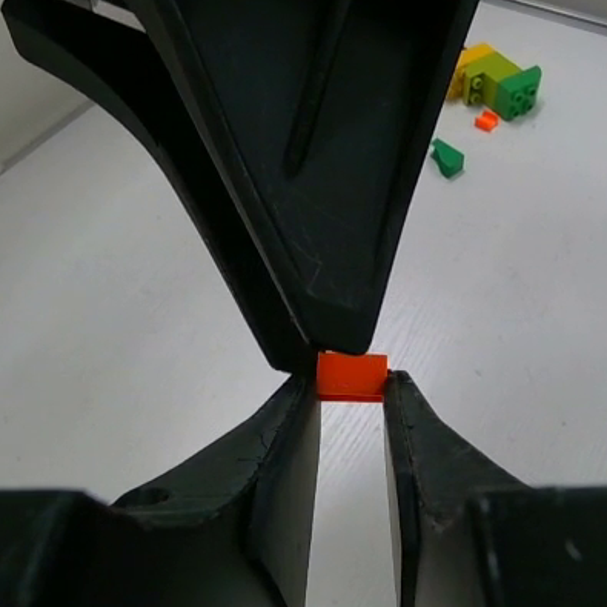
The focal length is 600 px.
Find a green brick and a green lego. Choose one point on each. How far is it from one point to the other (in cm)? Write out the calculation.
Green brick: pixel (483, 74), depth ≈ 55.3 cm
Green lego: pixel (517, 92), depth ≈ 54.2 cm
Gap across the image ≈ 3.6 cm
Depth gap = 55.3 − 54.2 = 1.1 cm
Distance = √(gap across the image² + depth gap²) = √(3.6² + 1.1²) = 3.8 cm
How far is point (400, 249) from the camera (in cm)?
47.5
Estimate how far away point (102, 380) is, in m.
0.414
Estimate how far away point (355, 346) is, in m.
0.116
